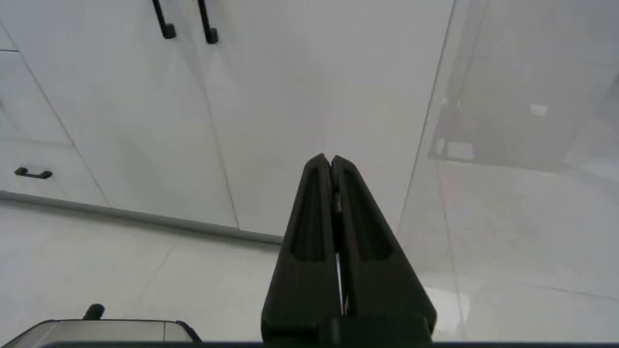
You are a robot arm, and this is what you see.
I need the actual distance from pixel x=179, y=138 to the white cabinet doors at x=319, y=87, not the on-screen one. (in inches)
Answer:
Approximately 12.9 in.
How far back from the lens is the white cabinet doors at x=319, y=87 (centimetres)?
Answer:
It's roughly 51.5 cm from the lens.
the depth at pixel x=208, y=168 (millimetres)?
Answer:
697 mm.
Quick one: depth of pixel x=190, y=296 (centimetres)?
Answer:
Estimated at 78.8 cm.
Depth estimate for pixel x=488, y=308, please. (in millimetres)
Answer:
It's about 741 mm away.
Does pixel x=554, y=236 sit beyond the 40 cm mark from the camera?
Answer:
Yes
